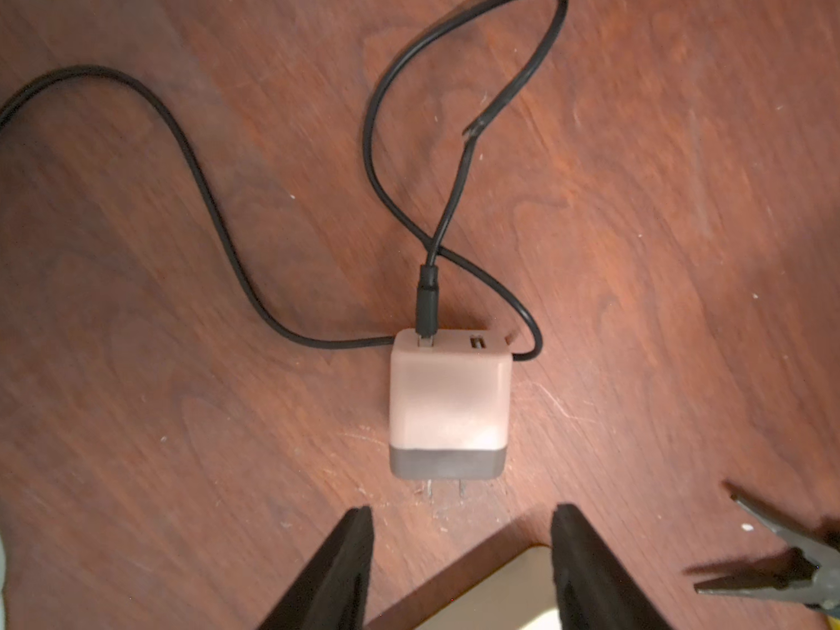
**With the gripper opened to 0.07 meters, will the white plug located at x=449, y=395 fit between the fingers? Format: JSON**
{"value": true}

